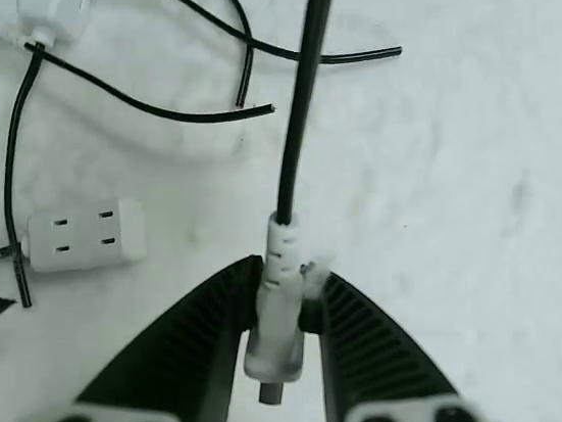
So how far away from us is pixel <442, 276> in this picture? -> Pixel <442, 276> appears at a camera distance of 8.1 inches.
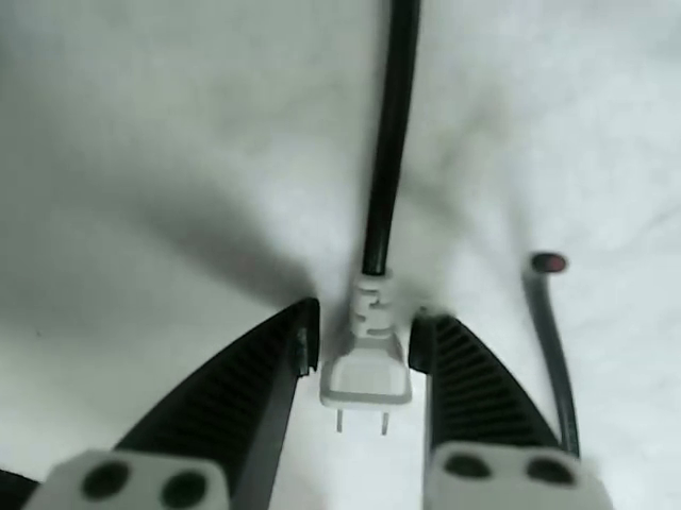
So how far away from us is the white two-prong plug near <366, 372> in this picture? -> The white two-prong plug near <366, 372> appears at a camera distance of 4.6 inches.
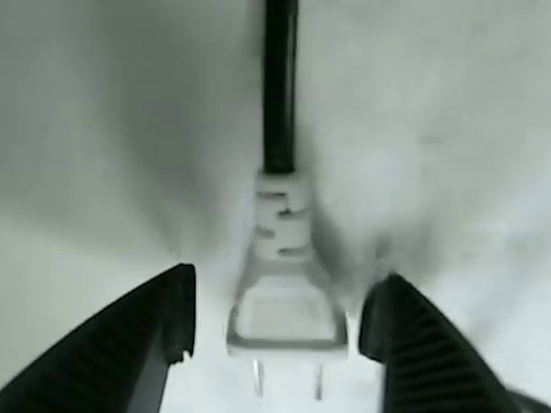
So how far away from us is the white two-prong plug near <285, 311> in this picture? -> The white two-prong plug near <285, 311> appears at a camera distance of 4.6 inches.
